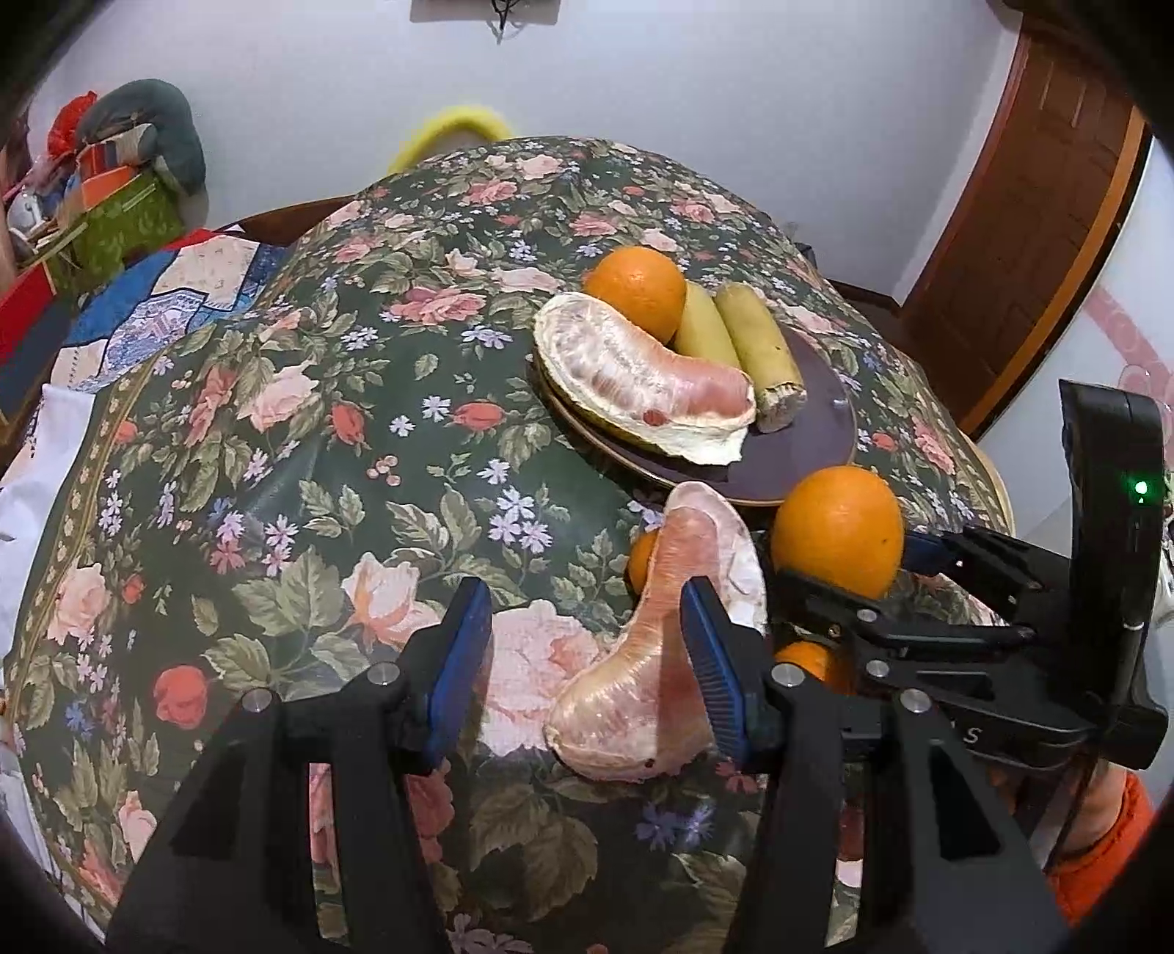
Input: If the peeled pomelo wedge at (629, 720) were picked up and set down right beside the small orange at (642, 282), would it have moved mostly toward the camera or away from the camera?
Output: Away from the camera
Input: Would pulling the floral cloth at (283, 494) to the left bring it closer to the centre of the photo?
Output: No
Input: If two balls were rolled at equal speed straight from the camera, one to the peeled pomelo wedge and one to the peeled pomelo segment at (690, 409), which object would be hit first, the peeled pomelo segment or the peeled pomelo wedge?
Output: The peeled pomelo wedge
